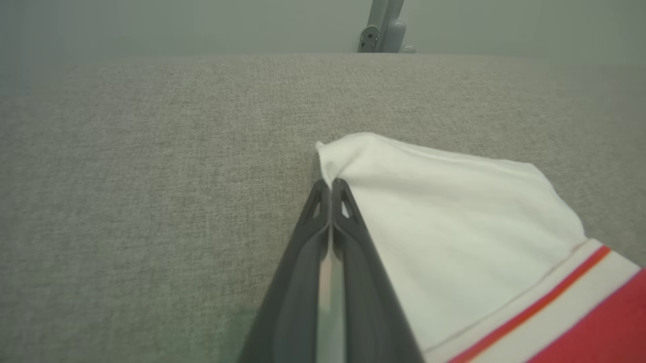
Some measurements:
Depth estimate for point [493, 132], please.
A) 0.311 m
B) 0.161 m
B
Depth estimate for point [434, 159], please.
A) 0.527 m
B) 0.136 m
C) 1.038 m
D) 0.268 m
B
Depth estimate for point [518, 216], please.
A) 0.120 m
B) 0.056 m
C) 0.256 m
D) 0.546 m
A
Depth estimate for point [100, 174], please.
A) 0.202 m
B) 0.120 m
B
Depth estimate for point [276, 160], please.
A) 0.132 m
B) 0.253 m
A
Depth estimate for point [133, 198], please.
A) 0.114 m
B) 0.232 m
A
